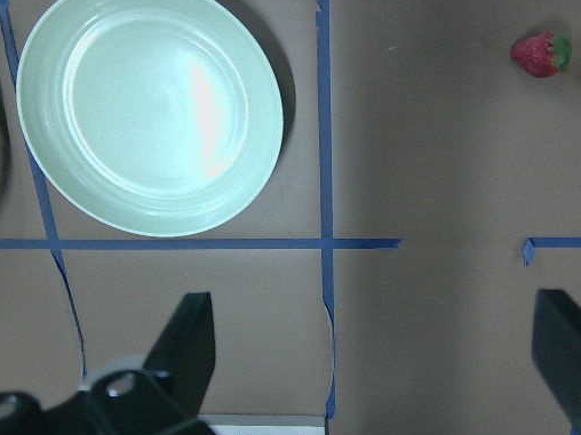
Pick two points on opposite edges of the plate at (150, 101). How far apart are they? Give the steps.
Physical size ≈ 19.6 cm
Edges: (17, 105), (280, 105)
Apparent size = 280 - 17 = 263 px
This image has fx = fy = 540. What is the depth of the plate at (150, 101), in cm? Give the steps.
Depth = focal length * physical size / apparent size = 540 * 19.6 / 263 = 40.2 cm
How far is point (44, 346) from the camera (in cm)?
50.9
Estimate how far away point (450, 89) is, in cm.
40.7
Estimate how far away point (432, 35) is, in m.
0.393
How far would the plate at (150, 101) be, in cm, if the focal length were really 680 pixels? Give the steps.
Depth = focal length * physical size / apparent size = 680 * 19.6 / 263 = 50.7 cm
